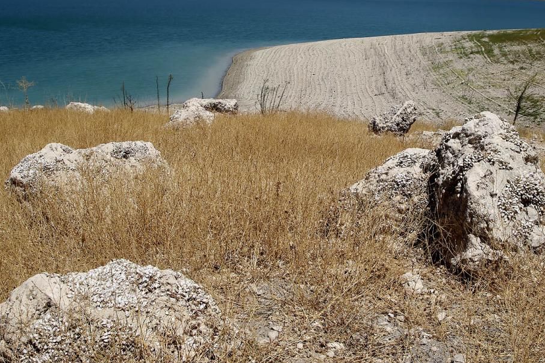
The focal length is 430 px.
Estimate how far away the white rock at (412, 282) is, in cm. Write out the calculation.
Edge pixels: (407, 272), (419, 294)
Physical size ~ 18.5 cm
Size in pixels = sqrt((419 - 407)**2 + (294 - 272)**2) = 25 px
Distance from the camera = focal length * physical size / size in pixels = 430 * 18.5 / 25 = 318.2 cm
